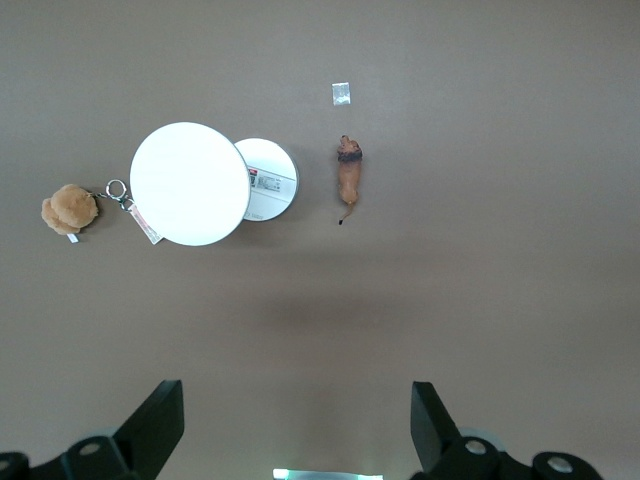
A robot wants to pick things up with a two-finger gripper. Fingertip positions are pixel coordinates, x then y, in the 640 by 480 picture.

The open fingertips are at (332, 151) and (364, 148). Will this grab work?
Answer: Yes

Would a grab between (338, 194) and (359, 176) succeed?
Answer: No

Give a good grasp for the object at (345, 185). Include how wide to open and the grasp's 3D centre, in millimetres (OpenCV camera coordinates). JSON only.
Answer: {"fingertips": [[321, 150], [377, 154]], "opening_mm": 77, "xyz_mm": [36, -127, 535]}

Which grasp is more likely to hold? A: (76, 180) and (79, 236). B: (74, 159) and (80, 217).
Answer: A

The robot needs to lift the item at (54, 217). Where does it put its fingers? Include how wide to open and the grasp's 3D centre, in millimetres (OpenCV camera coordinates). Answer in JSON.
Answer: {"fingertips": [[71, 237], [77, 181]], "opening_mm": 90, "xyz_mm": [-381, -53, 588]}

